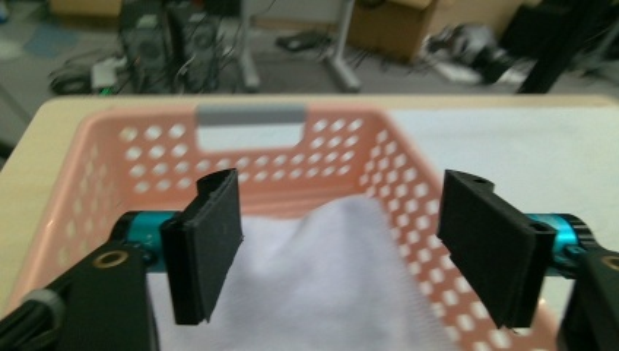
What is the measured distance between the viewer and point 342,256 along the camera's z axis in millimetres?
246

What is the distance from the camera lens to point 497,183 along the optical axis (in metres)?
0.349

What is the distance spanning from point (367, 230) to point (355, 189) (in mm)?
47

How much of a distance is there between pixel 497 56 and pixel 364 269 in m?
2.590

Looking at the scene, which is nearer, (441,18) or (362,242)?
(362,242)

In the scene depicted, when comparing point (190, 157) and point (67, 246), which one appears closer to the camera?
point (67, 246)

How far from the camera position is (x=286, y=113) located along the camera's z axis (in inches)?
9.33

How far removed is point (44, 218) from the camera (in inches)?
5.46

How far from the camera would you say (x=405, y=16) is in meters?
2.135

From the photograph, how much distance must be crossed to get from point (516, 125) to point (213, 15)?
2.386 meters

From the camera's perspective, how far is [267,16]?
1814mm

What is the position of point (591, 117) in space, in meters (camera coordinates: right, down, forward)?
(0.471, -0.096, 0.525)

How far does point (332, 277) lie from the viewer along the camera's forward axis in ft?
0.760

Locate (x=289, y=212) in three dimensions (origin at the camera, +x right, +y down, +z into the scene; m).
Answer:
(-0.017, 0.032, 0.272)

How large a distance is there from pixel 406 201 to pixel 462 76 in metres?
2.398

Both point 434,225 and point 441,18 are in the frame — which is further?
point 441,18

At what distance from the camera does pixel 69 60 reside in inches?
66.38
